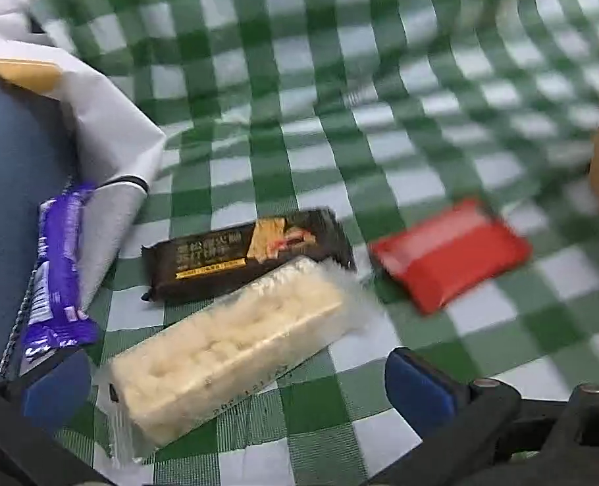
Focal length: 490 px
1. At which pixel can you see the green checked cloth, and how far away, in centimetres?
x=319, y=25, 41.4 centimeters
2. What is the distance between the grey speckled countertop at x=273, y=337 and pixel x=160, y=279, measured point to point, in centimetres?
The camera can't see the grey speckled countertop from here.
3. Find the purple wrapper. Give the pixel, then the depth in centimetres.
x=59, y=275, 22.9 centimeters
